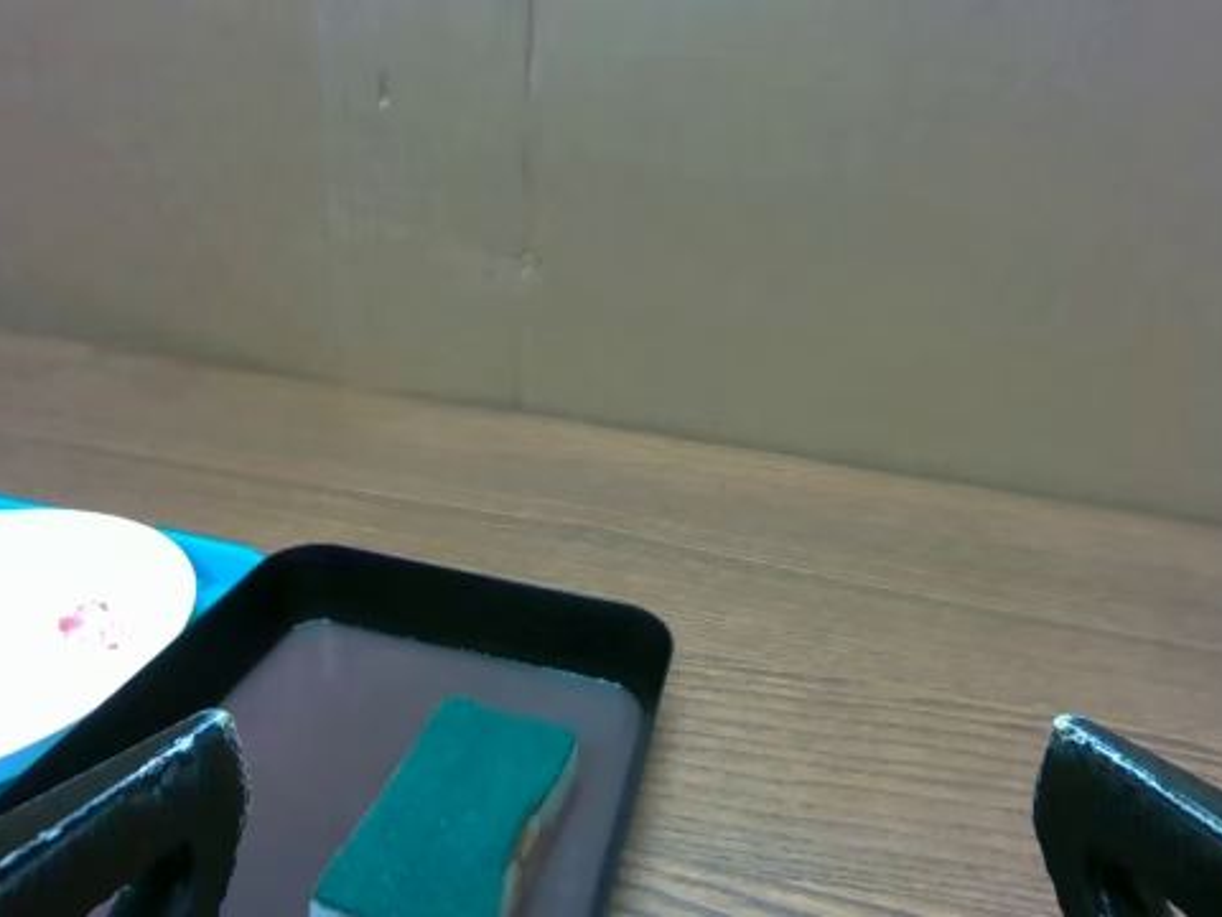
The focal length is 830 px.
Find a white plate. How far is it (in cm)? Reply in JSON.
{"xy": [8, 610], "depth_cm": 37.3}
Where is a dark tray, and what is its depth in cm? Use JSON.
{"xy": [352, 635], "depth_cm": 38.3}
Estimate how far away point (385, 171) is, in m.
0.586
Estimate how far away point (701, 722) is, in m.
0.361
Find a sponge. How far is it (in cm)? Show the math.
Pixel: (431, 857)
Edge pixels: (382, 795), (525, 863)
Apparent size = √((525 − 382)² + (863 − 795)²) = 158 px
Physical size ≈ 5.3 cm
Distance from the camera = focal length × physical size / apparent size = 830 × 5.3 / 158 = 27.8 cm
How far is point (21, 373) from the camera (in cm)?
62.0
